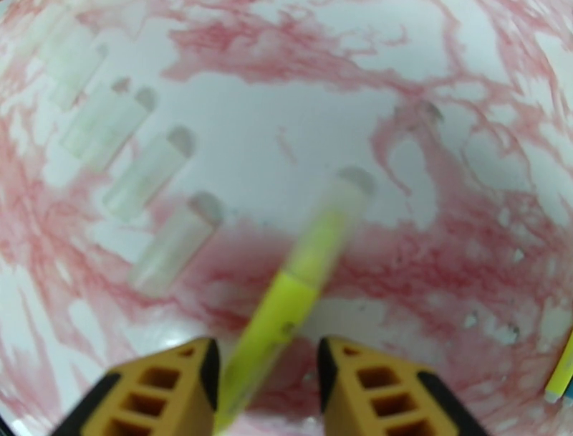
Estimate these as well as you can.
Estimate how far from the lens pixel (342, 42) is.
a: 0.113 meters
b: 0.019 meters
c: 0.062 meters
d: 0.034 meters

a

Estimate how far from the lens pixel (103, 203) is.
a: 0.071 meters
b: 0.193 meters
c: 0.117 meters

c

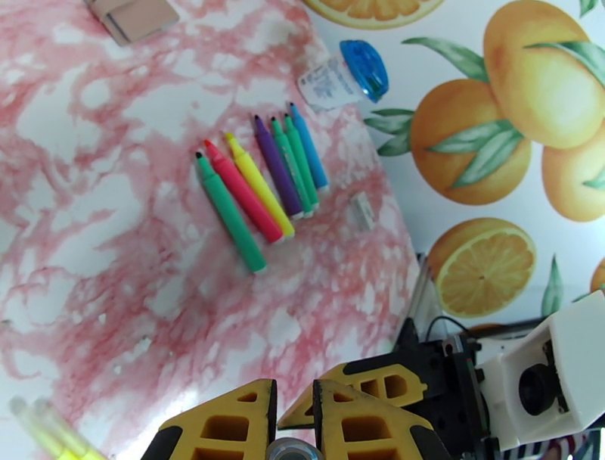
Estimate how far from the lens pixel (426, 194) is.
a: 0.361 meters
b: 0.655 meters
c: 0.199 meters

b

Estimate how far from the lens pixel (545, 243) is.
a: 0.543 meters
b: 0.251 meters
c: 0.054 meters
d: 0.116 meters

a

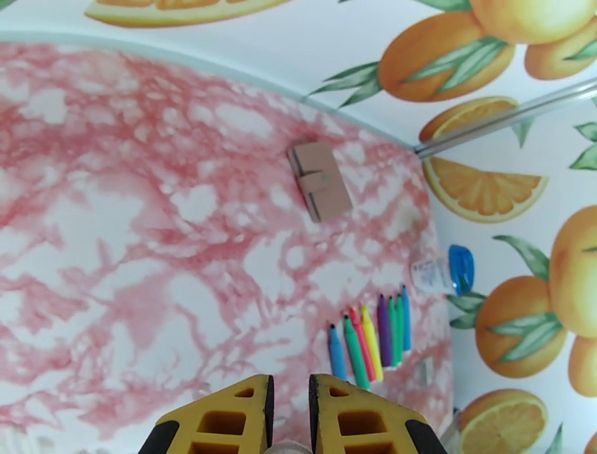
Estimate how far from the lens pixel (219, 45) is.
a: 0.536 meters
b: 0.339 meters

b

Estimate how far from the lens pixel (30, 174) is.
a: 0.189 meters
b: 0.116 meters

a

